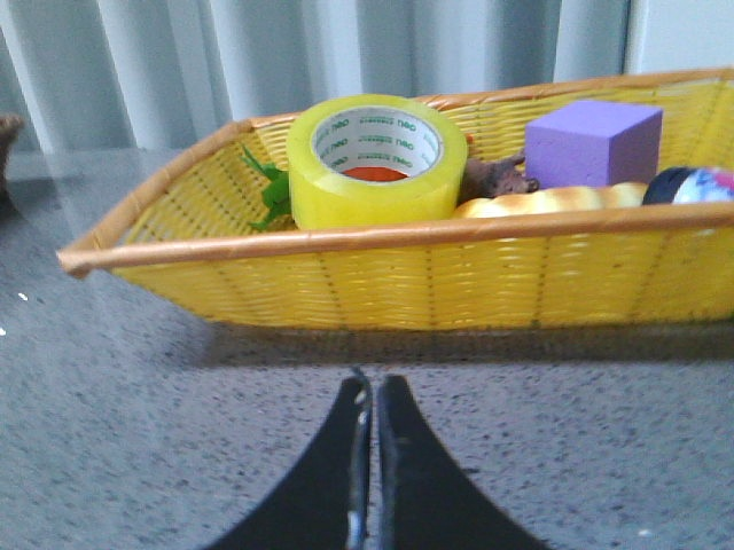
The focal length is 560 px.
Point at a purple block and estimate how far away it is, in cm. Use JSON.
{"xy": [593, 140], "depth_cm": 35.2}
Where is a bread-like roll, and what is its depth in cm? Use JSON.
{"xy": [551, 203], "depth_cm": 30.1}
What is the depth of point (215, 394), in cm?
26.0
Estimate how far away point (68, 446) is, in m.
0.235
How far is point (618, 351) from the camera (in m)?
0.258
